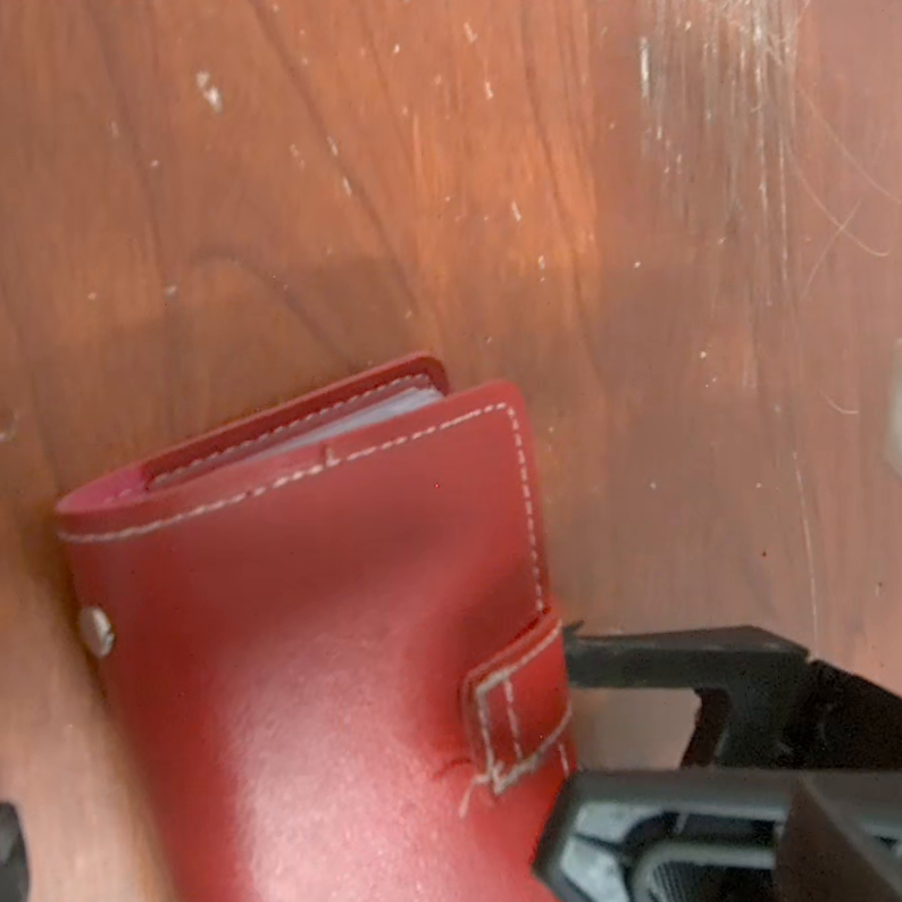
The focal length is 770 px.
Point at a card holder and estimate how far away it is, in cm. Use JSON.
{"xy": [308, 570], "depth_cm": 11.0}
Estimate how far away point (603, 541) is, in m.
0.20
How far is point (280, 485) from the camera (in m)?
0.11
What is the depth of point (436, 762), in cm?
12.3
